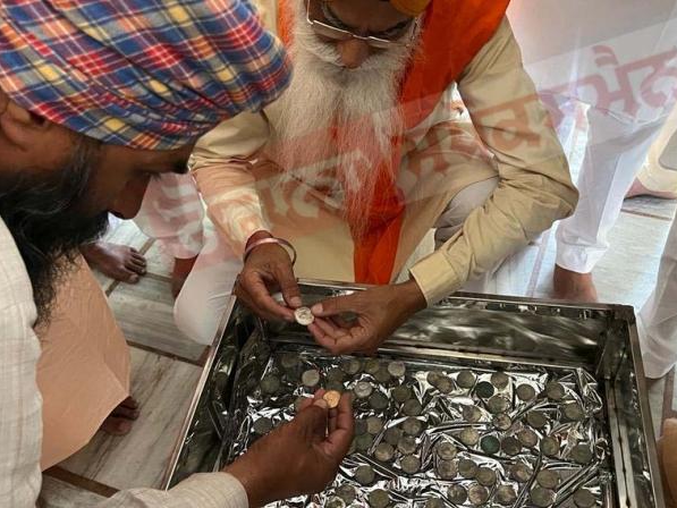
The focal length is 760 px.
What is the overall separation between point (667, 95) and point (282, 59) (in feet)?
3.68

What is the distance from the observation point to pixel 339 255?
150 cm

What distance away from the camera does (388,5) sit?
1.11 meters

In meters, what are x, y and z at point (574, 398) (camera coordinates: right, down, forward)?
(0.38, 0.23, 1.22)

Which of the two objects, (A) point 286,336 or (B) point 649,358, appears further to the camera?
(B) point 649,358

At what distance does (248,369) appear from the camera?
1.27 meters

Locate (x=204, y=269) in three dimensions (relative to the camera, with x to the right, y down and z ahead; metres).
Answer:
(-0.27, 0.03, 1.57)

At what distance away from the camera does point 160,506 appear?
0.87 meters

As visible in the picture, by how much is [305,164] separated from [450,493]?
0.67 metres

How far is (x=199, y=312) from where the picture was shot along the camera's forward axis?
1591mm

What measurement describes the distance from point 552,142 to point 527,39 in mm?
391

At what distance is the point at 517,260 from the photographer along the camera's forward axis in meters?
1.60

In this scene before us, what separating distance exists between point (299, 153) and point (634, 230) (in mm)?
1128

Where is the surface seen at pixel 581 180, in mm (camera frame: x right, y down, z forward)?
(565, -170, 1753)

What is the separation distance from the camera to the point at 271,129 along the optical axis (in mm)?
1428

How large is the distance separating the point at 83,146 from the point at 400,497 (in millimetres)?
702

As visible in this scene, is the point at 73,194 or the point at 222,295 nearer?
the point at 73,194

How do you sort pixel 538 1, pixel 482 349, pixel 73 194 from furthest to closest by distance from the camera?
pixel 538 1
pixel 482 349
pixel 73 194

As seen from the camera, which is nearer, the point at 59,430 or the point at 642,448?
the point at 642,448

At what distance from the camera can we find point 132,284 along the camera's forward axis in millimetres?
1967

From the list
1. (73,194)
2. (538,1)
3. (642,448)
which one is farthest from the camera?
(538,1)

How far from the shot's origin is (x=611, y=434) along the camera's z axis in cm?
116

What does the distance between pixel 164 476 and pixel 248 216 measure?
0.49 meters
